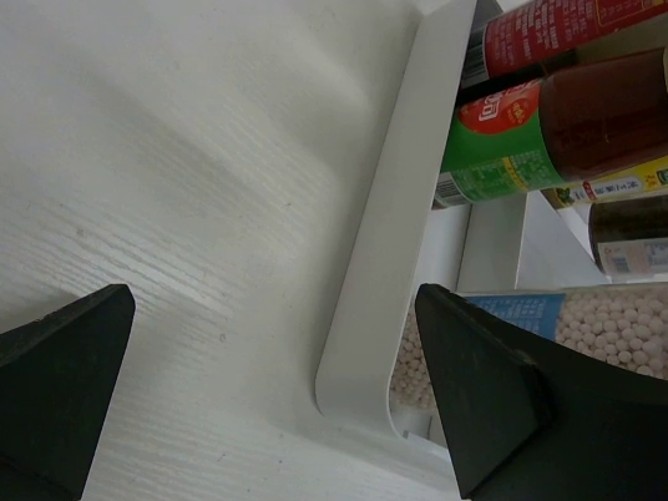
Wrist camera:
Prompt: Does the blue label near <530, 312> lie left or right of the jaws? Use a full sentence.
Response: The lateral correction needed for the blue label near <530, 312> is to the right.

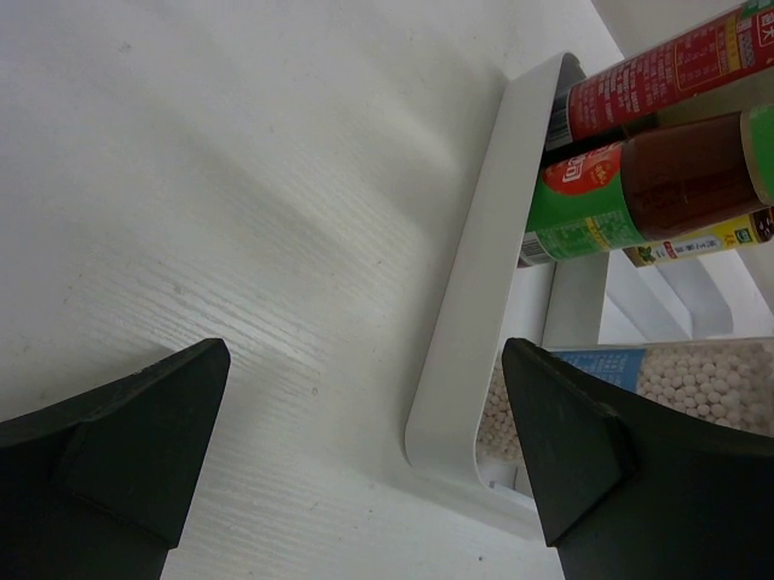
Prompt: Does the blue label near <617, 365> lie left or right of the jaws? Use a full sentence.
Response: The lateral correction needed for the blue label near <617, 365> is to the right.

